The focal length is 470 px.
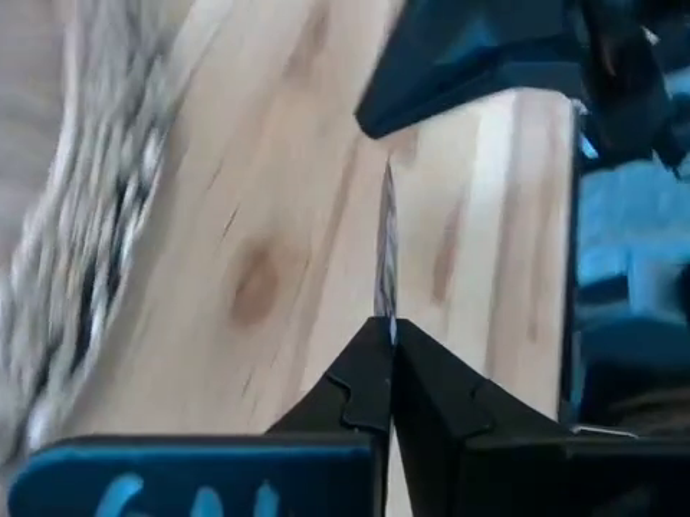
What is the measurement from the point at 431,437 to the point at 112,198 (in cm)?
11.6

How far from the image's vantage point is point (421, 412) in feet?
0.250

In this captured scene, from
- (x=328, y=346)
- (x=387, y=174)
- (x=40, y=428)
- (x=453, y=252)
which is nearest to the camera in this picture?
(x=40, y=428)

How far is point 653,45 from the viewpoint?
16.0cm

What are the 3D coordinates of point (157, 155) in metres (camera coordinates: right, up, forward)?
(-0.060, 0.033, 0.151)

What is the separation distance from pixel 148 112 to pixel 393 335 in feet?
0.363

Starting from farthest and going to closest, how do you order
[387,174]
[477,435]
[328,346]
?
1. [387,174]
2. [328,346]
3. [477,435]

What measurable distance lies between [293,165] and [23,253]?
0.334 ft

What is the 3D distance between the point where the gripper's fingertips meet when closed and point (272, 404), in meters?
0.079

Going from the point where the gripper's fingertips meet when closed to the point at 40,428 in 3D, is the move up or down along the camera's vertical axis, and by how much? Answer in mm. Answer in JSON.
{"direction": "down", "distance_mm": 23}

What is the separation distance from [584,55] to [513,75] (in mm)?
23

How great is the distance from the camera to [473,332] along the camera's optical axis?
26.5cm

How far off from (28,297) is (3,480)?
4.5cm

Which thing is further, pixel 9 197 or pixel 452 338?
pixel 452 338

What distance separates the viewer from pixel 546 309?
0.334m

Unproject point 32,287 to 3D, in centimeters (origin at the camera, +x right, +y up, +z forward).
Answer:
(-8.2, -0.8, 12.2)

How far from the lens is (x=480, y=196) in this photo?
0.961 ft

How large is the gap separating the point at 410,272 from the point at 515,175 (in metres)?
0.148

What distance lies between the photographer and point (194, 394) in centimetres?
15.1

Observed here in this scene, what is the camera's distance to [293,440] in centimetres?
3.5

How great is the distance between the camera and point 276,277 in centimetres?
17.9

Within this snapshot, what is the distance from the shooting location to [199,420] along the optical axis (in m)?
0.150

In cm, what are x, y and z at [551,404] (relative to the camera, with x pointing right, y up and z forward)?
(14.3, -10.1, 31.6)

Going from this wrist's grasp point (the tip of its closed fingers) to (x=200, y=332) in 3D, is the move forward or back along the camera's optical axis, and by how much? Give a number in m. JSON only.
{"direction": "forward", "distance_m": 0.046}

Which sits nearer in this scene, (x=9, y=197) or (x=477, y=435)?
(x=477, y=435)

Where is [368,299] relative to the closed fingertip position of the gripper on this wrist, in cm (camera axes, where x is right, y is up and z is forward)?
(-0.1, 0.2, 10.2)

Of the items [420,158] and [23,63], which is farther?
[420,158]
